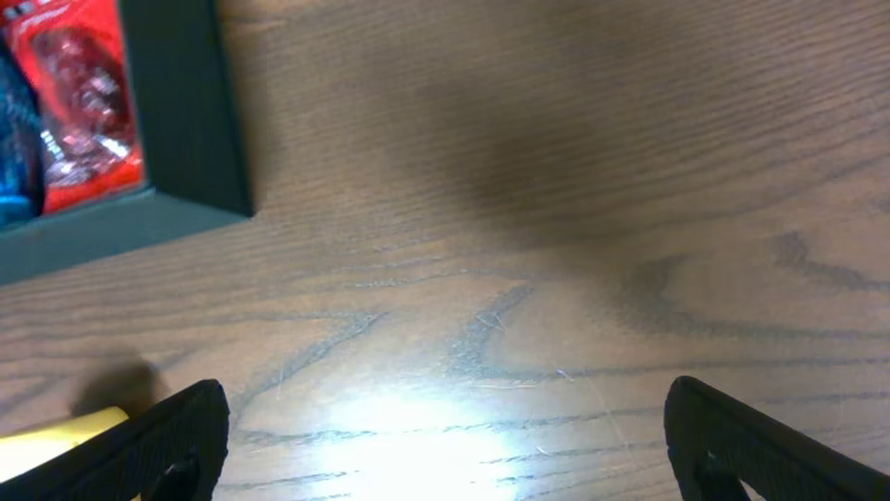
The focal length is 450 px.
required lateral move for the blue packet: Left.
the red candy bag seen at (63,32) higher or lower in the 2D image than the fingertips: Higher.
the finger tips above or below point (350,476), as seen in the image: Above.
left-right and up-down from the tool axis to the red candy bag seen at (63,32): Left 19.8 centimetres, up 7.7 centimetres.
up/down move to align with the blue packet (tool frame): Up 1.3 centimetres.
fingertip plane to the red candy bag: 18.5 centimetres.
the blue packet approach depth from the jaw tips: 15.7 centimetres.
